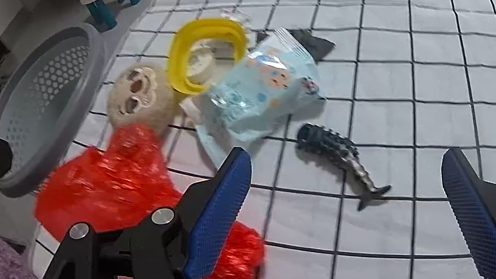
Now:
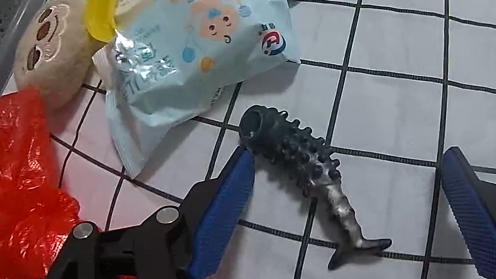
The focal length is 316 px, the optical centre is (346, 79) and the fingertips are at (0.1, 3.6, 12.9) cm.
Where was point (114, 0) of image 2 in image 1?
[184, 65]
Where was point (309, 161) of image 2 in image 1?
[340, 148]
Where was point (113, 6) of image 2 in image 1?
[185, 69]
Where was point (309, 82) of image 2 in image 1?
[332, 109]
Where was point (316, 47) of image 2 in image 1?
[334, 89]
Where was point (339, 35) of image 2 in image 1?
[347, 80]
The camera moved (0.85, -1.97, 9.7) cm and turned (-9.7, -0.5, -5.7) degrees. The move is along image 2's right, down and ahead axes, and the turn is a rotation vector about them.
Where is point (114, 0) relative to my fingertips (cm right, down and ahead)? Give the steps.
Same point in image 1: (184, 65)
Lens distortion: too large to triangulate
Depth ≈ 15.5 cm
Right of the camera ≈ -14.7 cm
Down from the camera ≈ -5.0 cm
Offset = (right, down, depth) - fingertips = (-14.7, -5.0, 15.5) - (0.1, 3.6, 12.9) = (-14.8, -8.6, 2.6) cm
Between the fingers? no
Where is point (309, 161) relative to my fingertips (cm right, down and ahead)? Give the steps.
Same point in image 1: (340, 148)
Lens distortion: small
Without the rotation = (340, 148) rotated by (9.7, 0.5, 5.7) degrees = (339, 93)
Disparity in y = 93 - 161 = -68 px
Pixels from centre = 93 - 79 = 14 px
Depth = (focal length * move down - pixels from centre * move ahead) / disparity = (316 * (-1.97) - 14 * 9.7) / (-68) = (-622.52 - 135.8) / (-68) = -758.32 / (-68) = 11.2 cm
Right of the camera = (x - centre x) * depth / focal length = (309 - 346) * 11.2 / 316 = -1.3 cm
Down from the camera = (y - centre y) * depth / focal length = (161 - 79) * 11.2 / 316 = 2.9 cm
Offset = (right, down, depth) - fingertips = (-1.3, 2.9, 11.2) - (0.1, 3.6, 12.9) = (-1.4, -0.7, -1.7) cm
Between the fingers? maybe
